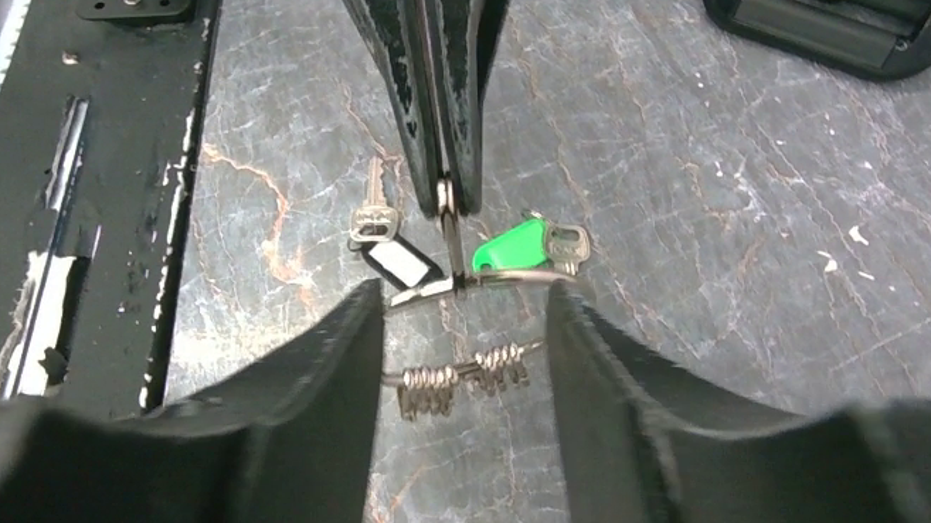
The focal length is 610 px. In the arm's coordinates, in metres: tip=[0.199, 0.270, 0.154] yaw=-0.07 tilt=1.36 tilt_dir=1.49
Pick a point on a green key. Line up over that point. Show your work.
Green key: pixel (513, 251)
Where the gripper would land: (458, 402)
Offset right in the image ≈ 0.027 m
Offset up in the image ≈ 0.073 m
Image right, in the arm's axes = (cos(yaw), sin(yaw)) = (cos(-0.07), sin(-0.07)) = (0.998, -0.070)
Image up, in the arm's axes = (-sin(yaw), cos(yaw)) = (0.070, 0.998)
Move = offset right × image right + offset up × image up = 0.027 × (0.998, -0.070) + 0.073 × (0.070, 0.998) = (0.032, 0.071) m
New position = tip + move = (0.199, 0.270) + (0.032, 0.071) = (0.231, 0.341) m
Length of the move = √(0.032² + 0.071²) = 0.078 m
Lined up before moving (within 0.02 m)? 0.078 ≥ 0.02, so no
